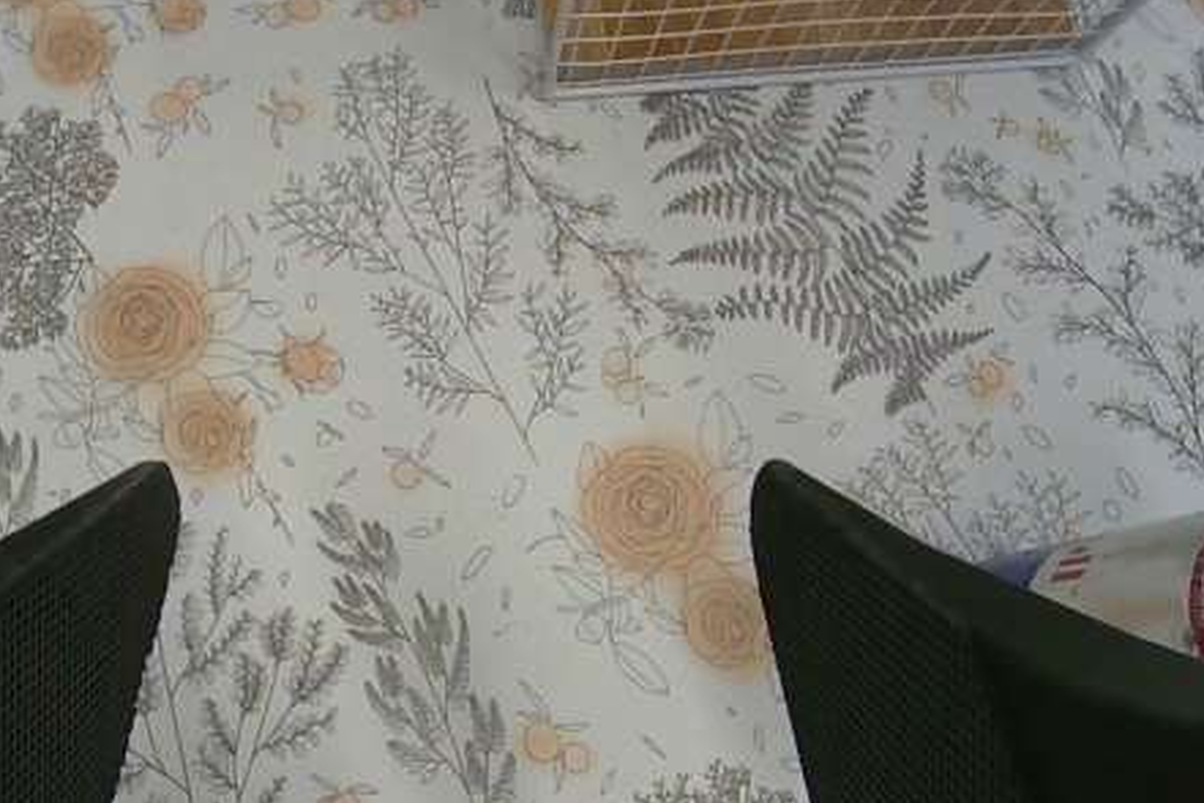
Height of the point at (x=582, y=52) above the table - 0.6 in
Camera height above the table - 13.1 in
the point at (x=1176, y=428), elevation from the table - 0.0 in
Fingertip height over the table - 7.3 in
